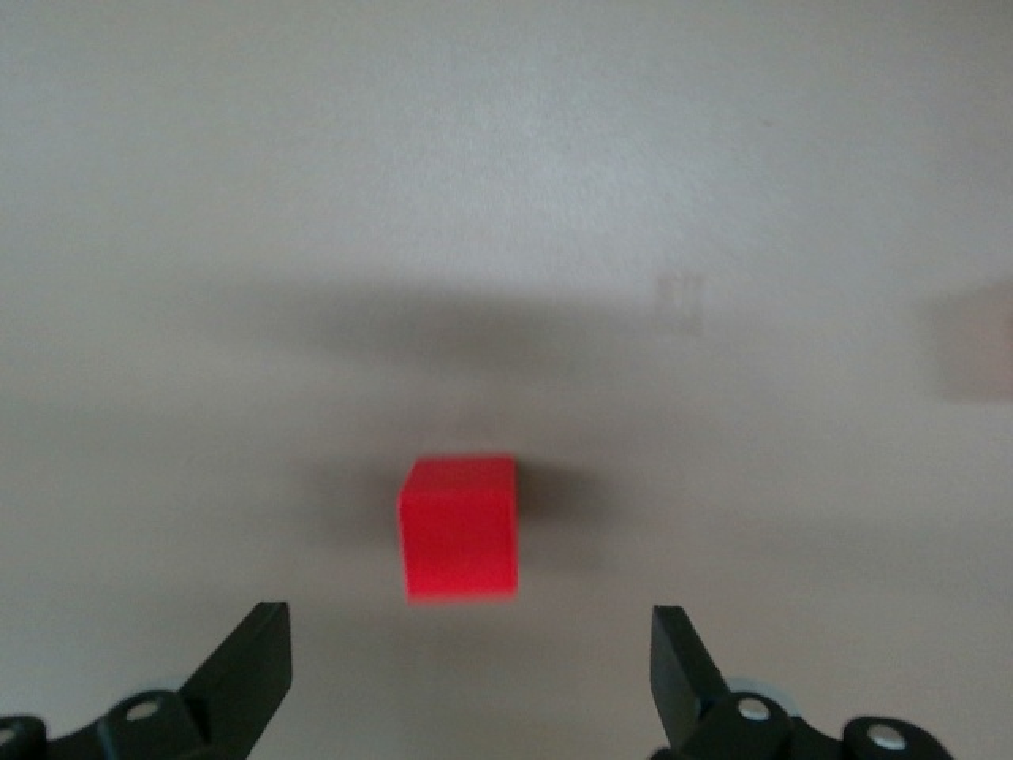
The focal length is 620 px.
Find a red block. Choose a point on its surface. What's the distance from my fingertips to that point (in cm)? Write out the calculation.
Where the fingertips would meet: at (472, 618), depth ≈ 16.4 cm
Red block: at (459, 499), depth ≈ 24.6 cm
Ahead = object depth − fingertip depth = 24.6 − 16.4 = 8.2 cm
Right of the fingertips ≈ -1.0 cm
Down from the fingertips ≈ -1.7 cm
Distance = √(ahead² + right² + down²) = √(8.2² + (-1.0)² + (-1.7)²) = 8.4 cm
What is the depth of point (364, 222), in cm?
27.4
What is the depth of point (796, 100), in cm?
26.1
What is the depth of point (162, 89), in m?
0.26
